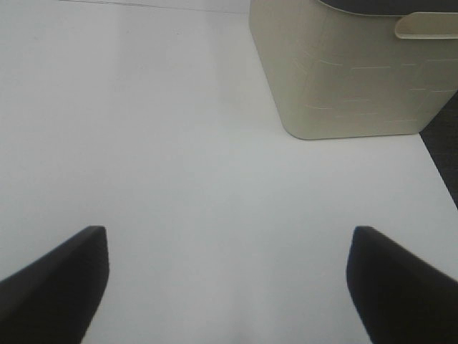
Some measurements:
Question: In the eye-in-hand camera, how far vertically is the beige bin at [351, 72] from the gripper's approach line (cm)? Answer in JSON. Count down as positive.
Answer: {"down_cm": -2.2}

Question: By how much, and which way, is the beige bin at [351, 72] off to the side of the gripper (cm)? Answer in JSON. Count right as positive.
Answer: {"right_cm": 13.7}

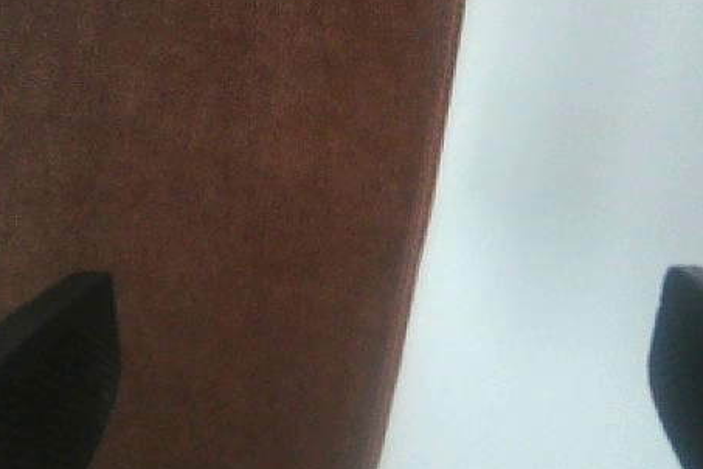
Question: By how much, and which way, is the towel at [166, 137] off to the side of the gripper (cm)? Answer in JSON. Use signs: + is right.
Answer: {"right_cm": -7.2}

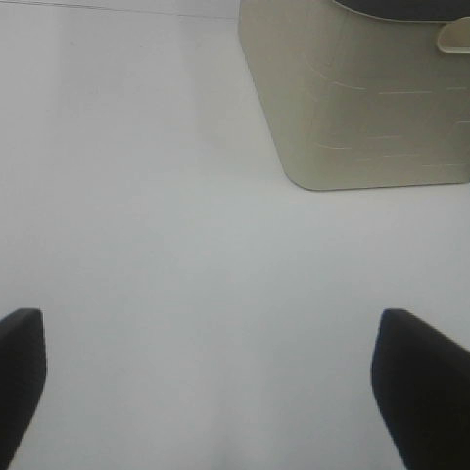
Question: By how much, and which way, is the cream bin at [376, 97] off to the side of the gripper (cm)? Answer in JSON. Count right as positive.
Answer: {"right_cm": 13.6}

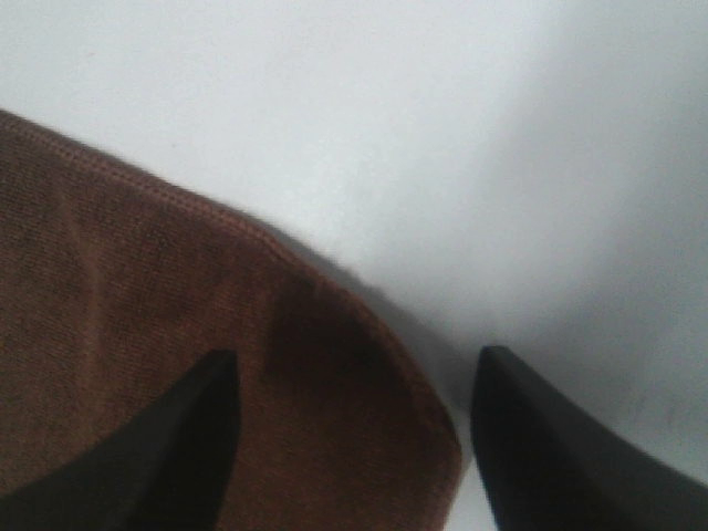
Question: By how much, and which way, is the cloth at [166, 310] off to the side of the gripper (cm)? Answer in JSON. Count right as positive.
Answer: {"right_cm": -5.0}

